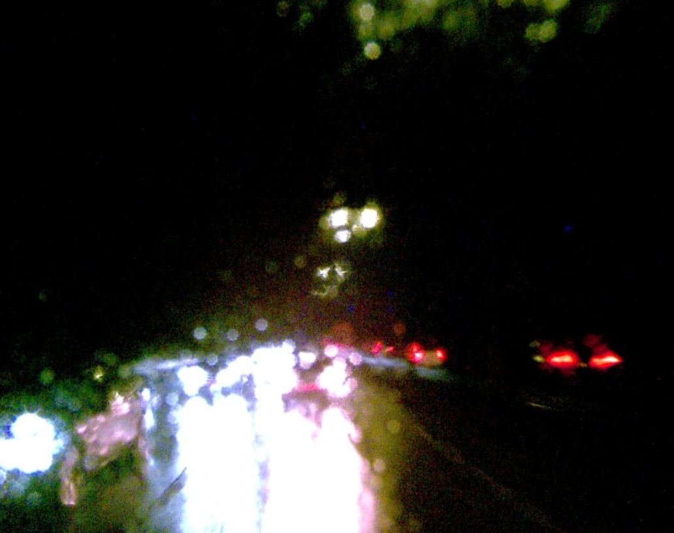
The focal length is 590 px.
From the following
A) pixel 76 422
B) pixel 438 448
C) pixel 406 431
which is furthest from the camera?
pixel 406 431

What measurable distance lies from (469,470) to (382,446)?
203cm

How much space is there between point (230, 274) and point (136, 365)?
60.7ft

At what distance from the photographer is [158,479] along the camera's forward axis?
7.26 meters

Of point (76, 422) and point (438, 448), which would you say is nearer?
point (76, 422)

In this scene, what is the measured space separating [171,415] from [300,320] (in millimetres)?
4273

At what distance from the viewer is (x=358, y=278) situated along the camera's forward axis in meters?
41.7

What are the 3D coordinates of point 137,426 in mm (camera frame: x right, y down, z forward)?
(-2924, 2326, 8323)

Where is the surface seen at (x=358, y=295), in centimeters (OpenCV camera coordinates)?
(147, 199, 4150)

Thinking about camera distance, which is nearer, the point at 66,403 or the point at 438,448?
the point at 66,403

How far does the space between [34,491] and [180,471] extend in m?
3.00

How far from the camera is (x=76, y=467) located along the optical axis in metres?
5.65

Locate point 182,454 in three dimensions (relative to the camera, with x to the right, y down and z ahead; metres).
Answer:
(-2.45, 2.95, 8.93)

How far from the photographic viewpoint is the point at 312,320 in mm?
16025

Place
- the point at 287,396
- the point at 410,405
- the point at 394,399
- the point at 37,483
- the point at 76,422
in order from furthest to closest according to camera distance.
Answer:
the point at 394,399, the point at 287,396, the point at 410,405, the point at 76,422, the point at 37,483

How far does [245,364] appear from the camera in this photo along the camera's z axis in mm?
21249

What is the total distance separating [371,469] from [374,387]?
13.4m

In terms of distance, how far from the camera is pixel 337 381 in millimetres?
16111

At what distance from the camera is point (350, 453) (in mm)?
8686

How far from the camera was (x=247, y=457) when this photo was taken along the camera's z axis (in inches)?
332

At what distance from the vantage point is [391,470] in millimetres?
7494

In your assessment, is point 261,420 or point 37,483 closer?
point 37,483

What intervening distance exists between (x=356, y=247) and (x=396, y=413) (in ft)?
95.3
